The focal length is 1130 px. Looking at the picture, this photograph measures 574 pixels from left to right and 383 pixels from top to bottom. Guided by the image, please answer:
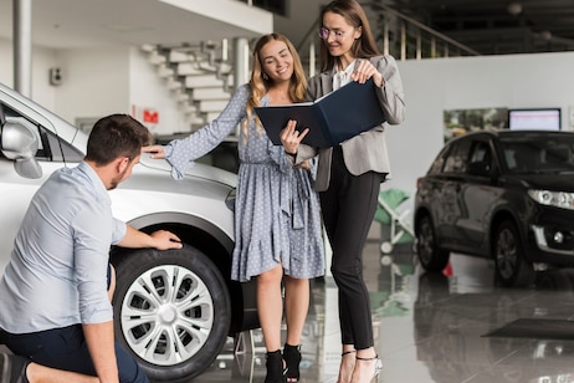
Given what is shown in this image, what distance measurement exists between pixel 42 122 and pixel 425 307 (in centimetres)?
452

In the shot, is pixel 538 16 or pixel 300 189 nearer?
pixel 300 189

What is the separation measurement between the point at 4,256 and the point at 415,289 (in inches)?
244

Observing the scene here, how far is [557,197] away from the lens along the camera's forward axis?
961cm

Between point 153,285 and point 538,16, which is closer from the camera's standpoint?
point 153,285

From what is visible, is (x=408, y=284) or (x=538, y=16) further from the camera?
(x=538, y=16)

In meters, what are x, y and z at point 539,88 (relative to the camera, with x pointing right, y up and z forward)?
(3.62, 1.47, 16.26)

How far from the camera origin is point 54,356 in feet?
13.9

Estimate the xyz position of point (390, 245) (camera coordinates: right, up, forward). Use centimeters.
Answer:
(131, -68, 1434)

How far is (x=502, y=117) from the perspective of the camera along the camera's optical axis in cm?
1653

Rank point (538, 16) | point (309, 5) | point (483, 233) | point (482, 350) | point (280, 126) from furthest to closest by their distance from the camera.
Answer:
point (538, 16)
point (309, 5)
point (483, 233)
point (482, 350)
point (280, 126)

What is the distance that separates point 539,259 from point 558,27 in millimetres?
22303

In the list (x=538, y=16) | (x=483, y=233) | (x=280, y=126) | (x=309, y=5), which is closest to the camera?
(x=280, y=126)

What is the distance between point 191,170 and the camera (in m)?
5.32

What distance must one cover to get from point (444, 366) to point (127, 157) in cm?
230

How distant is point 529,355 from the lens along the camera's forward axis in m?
6.19

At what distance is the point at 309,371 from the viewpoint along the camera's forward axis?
558 cm

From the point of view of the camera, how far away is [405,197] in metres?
15.2

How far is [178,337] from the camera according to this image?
5.01 metres

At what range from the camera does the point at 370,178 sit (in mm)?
4823

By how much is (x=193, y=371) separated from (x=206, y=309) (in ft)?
0.93

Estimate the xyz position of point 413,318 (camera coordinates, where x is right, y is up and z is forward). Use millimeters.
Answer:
(879, -888, 7886)

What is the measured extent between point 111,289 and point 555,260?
5.85m
